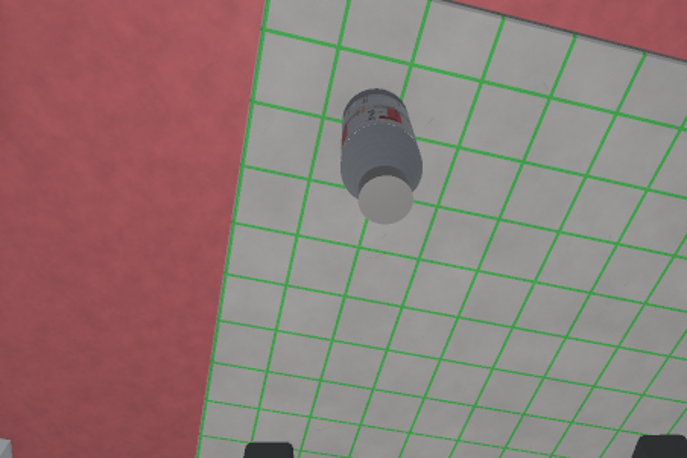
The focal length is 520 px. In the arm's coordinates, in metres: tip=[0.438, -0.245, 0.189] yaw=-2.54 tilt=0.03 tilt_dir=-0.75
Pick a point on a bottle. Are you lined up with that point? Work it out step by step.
Bottle: at (380, 155)
Where the gripper would land: (392, 125)
Offset right in the picture ≈ -0.009 m
Offset up in the picture ≈ -0.007 m
Picture right, in the arm's axes = (cos(yaw), sin(yaw)) = (cos(-2.54), sin(-2.54)) = (-0.824, -0.566)
Picture up, in the arm's axes = (-sin(yaw), cos(yaw)) = (0.566, -0.824)
Move = offset right · picture right + offset up · picture up = -0.009 · (-0.824, -0.566) + (-0.007) · (0.566, -0.824) = (0.003, 0.011) m
Target = tip + move = (0.438, -0.245) + (0.003, 0.011) = (0.441, -0.234) m
Distance to move = √(0.003² + 0.011²) = 0.011 m
Lined up (within 0.02 m)? 0.011 < 0.02, so yes
